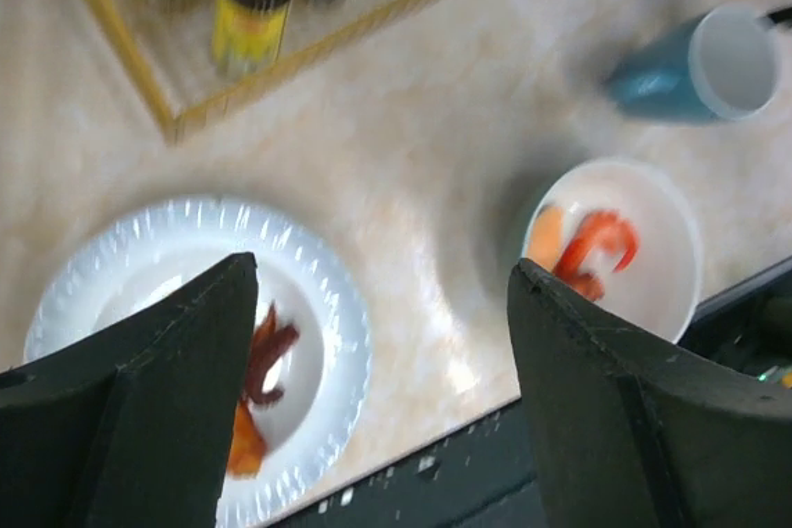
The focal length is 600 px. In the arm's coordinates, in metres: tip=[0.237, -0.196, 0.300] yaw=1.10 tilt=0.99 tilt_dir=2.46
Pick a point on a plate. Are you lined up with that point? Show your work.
Plate: at (165, 243)
Where the gripper would land if lowered vertically: (253, 258)
Offset right in the image ≈ -0.058 m
Offset up in the image ≈ 0.010 m
Image right, in the arm's axes = (cos(yaw), sin(yaw)) = (cos(1.10), sin(1.10)) = (0.454, 0.891)
Image up, in the arm's axes = (-sin(yaw), cos(yaw)) = (-0.891, 0.454)
Move = offset right × image right + offset up × image up = -0.058 × (0.454, 0.891) + 0.010 × (-0.891, 0.454) = (-0.035, -0.047) m
New position = tip + move = (0.237, -0.196) + (-0.035, -0.047) = (0.202, -0.243) m
Length of the move = √((-0.035)² + (-0.047)²) = 0.059 m
Lined up (within 0.02 m)? 0.059 ≥ 0.02, so no
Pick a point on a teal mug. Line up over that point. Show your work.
Teal mug: at (698, 78)
Where the gripper would land if lowered vertically: (253, 258)
Offset right in the image ≈ 0.293 m
Offset up in the image ≈ 0.126 m
Image right, in the arm's axes = (cos(yaw), sin(yaw)) = (cos(1.10), sin(1.10)) = (0.454, 0.891)
Image up, in the arm's axes = (-sin(yaw), cos(yaw)) = (-0.891, 0.454)
Move = offset right × image right + offset up × image up = 0.293 × (0.454, 0.891) + 0.126 × (-0.891, 0.454) = (0.021, 0.318) m
New position = tip + move = (0.237, -0.196) + (0.021, 0.318) = (0.258, 0.122) m
Length of the move = √(0.021² + 0.318²) = 0.319 m
Lined up before moving (within 0.02 m)? 0.319 ≥ 0.02, so no
